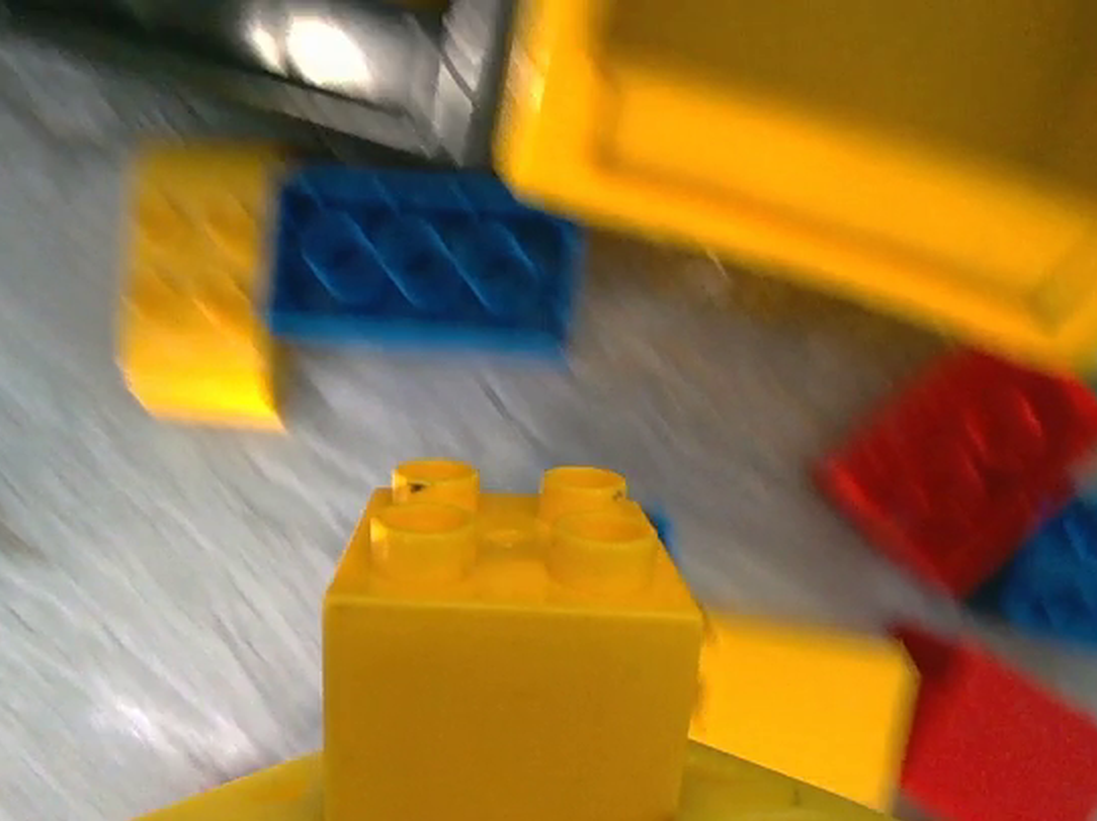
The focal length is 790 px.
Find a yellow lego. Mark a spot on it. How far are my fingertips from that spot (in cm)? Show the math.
Where the fingertips would meet: at (491, 785), depth ≈ 9.3 cm
Yellow lego: at (513, 637), depth ≈ 6.7 cm
Ahead = object depth - fingertip depth = 6.7 - 9.3 = -2.6 cm
Right of the fingertips ≈ 0.2 cm
Down from the fingertips ≈ -2.2 cm
Straight-line distance = √(ahead² + right² + down²) = √((-2.6)² + 0.2² + (-2.2)²) = 3.4 cm
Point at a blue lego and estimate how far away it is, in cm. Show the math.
Pixel: (391, 257)
Opposite edges: (274, 253), (579, 267)
Size in pixels = √((579 - 274)² + (267 - 253)²) = 305 px
Real size ≈ 6.3 cm
Distance = focal length · real size / size in pixels = 790 · 6.3 / 305 = 16.3 cm
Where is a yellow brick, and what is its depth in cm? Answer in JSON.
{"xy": [810, 702], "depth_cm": 15.2}
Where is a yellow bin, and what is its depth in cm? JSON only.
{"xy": [917, 156], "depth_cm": 13.4}
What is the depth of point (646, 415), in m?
0.183
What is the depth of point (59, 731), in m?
0.191
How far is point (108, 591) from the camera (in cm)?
19.0
